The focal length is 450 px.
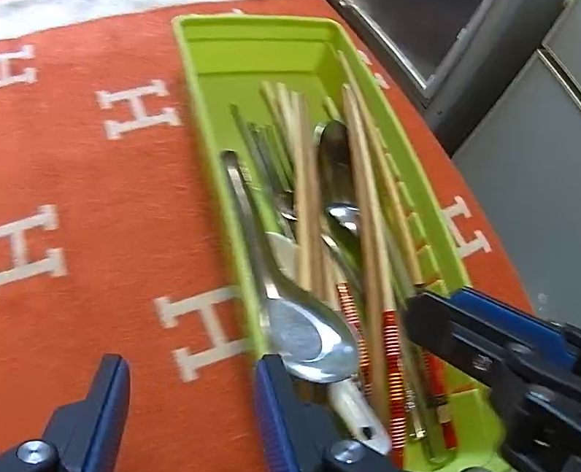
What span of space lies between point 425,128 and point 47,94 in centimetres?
27.9

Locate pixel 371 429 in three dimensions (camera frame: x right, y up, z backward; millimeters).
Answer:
(42, -89, -196)

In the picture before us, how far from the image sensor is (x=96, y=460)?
0.241 ft

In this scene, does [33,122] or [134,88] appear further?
[134,88]

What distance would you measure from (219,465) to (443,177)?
0.243m

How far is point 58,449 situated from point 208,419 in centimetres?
13.2

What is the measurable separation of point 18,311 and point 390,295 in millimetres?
192

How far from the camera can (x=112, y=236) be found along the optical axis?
0.739 feet

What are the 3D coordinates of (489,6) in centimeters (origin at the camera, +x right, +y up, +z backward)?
(31.1, 33.0, -55.6)

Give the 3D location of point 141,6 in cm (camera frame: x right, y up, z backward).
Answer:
(-11.4, 19.1, -32.1)

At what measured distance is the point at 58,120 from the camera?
0.249 meters

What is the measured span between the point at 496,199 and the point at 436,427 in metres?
0.553

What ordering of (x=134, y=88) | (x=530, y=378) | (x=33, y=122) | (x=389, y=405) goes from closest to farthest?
(x=530, y=378) → (x=389, y=405) → (x=33, y=122) → (x=134, y=88)

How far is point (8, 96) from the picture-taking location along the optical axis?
247mm

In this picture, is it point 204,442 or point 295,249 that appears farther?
point 295,249

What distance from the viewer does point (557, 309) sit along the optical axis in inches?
23.85

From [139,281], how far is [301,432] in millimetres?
153

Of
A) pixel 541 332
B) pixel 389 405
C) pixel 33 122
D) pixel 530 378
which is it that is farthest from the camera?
pixel 33 122

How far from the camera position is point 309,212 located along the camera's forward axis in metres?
0.242

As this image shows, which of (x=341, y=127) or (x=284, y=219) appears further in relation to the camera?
(x=341, y=127)

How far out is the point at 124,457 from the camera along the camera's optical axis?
177mm

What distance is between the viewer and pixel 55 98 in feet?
0.840

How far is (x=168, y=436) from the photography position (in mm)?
188
